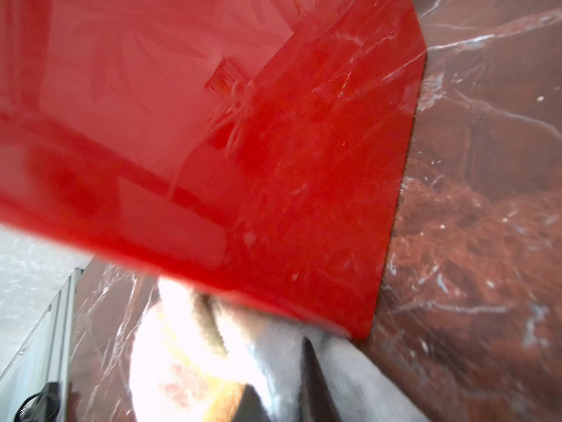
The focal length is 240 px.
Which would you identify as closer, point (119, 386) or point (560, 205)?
point (560, 205)

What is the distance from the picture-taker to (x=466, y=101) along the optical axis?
0.128 metres

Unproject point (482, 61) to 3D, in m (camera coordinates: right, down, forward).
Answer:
(0.114, -0.078, 0.133)

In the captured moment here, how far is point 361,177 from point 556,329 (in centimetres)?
8.1

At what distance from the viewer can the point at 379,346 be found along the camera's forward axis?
4.08 inches

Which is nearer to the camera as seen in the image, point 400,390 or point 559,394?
point 559,394

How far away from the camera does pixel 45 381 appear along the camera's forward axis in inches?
12.07

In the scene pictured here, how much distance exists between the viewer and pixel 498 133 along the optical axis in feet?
0.368

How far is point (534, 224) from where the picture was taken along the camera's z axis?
0.298 feet

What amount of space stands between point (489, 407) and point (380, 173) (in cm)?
9.1

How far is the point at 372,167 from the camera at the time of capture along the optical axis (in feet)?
0.384

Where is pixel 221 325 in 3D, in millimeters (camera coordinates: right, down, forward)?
(-19, 35, 77)

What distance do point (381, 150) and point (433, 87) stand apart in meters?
0.064

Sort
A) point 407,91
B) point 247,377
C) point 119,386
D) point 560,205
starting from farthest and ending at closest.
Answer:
1. point 119,386
2. point 407,91
3. point 560,205
4. point 247,377

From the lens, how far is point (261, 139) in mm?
80

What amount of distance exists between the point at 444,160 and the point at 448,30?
98 millimetres

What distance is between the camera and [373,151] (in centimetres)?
11.8

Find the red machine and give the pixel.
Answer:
(246,146)
